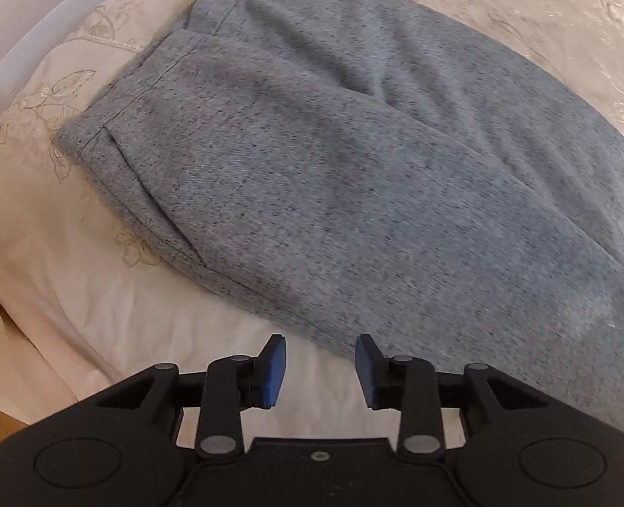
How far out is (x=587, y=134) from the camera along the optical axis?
264 millimetres

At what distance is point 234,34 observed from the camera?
0.283m

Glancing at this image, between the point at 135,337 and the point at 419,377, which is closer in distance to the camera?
the point at 419,377

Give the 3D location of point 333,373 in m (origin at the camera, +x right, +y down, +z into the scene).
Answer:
(0.013, 0.073, 0.200)

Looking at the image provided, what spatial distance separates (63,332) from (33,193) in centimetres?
13.8

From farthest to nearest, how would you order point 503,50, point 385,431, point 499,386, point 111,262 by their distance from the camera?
point 503,50, point 111,262, point 385,431, point 499,386

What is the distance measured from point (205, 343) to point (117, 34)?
1.189 ft

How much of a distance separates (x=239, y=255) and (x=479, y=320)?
0.162m

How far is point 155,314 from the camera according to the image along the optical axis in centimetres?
21.0

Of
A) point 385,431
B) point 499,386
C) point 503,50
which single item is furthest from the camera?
point 503,50

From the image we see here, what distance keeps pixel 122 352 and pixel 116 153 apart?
14.9 cm

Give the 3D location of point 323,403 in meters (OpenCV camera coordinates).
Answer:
(0.006, 0.090, 0.195)

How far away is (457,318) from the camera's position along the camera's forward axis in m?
0.207

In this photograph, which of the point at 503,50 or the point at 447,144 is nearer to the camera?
the point at 447,144

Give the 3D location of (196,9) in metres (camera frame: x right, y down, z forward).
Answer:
(-0.125, -0.260, 0.286)

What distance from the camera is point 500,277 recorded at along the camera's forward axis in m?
0.216

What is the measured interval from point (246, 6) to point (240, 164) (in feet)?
0.674

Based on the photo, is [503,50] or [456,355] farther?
[503,50]

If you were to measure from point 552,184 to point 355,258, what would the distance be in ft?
0.642

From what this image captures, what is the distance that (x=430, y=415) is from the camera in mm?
68

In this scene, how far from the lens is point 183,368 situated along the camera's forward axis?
7.86 inches

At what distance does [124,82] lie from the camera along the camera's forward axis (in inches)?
10.22

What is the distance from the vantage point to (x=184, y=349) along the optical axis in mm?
203
